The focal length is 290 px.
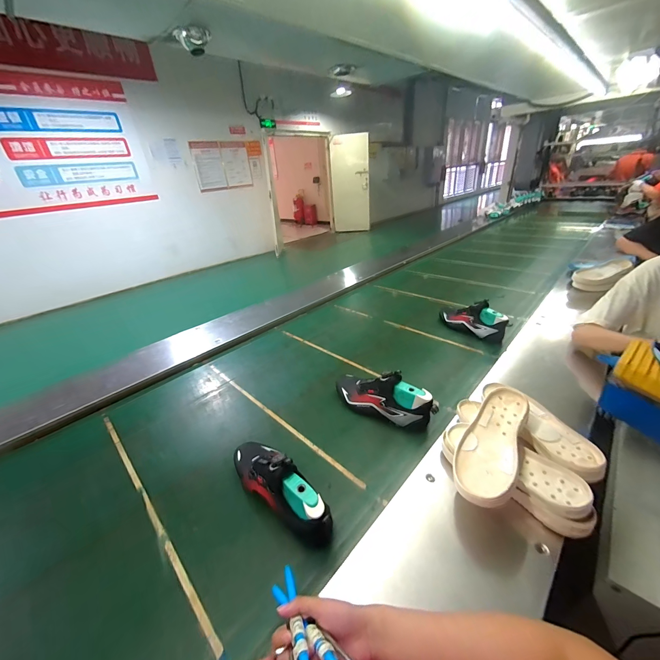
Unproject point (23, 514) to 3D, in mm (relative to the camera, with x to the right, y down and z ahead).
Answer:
(-605, 364, 580)

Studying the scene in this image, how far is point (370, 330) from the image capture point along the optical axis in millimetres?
1164

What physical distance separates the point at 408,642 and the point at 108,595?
1.631 feet

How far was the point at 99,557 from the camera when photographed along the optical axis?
538mm

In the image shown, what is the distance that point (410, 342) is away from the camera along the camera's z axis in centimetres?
104.5

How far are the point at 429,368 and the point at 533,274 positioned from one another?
3.291ft

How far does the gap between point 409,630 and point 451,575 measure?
113mm

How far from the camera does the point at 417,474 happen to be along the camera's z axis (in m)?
0.581

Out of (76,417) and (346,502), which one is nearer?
(346,502)

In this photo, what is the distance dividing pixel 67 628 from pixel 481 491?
0.677 metres

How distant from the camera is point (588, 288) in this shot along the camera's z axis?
1.199 metres

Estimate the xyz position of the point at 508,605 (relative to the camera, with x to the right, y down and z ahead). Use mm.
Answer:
(241, 372, 397)

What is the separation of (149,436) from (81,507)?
0.598 feet

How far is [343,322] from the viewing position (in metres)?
1.216

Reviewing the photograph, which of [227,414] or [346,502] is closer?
[346,502]

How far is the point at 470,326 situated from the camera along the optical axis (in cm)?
103.8

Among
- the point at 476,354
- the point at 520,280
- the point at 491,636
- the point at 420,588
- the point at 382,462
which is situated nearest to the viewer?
the point at 491,636

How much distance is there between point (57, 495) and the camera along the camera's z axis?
61.8 centimetres

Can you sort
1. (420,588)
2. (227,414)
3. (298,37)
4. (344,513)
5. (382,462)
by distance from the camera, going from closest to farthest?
(420,588)
(344,513)
(382,462)
(227,414)
(298,37)

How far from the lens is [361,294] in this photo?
1511 mm

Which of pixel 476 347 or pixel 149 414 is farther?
pixel 476 347

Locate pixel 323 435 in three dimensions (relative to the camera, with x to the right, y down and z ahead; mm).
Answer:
(-15, 254, 708)

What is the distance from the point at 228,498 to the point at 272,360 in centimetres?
48.7
